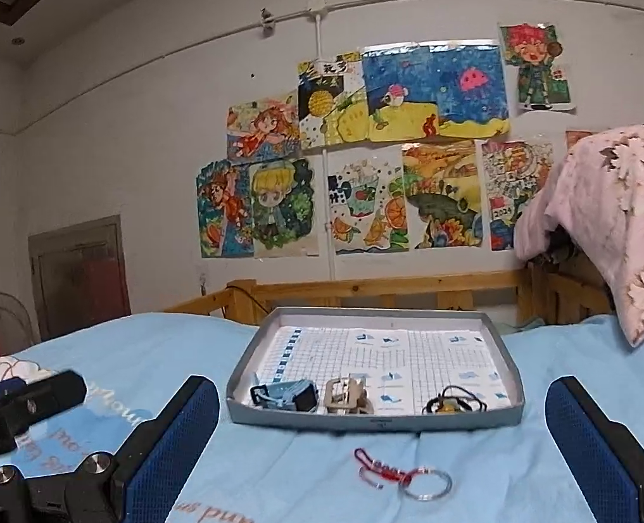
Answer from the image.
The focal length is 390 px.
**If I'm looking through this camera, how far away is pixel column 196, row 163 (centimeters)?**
151.2 centimeters

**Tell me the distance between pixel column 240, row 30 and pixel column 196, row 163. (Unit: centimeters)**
59.4 centimeters

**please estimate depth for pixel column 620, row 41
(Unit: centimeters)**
98.8 centimeters

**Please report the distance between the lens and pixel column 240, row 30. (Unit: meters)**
1.417 meters

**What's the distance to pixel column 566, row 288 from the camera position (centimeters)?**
91.4 centimeters

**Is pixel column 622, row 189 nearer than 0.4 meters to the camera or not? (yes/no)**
no

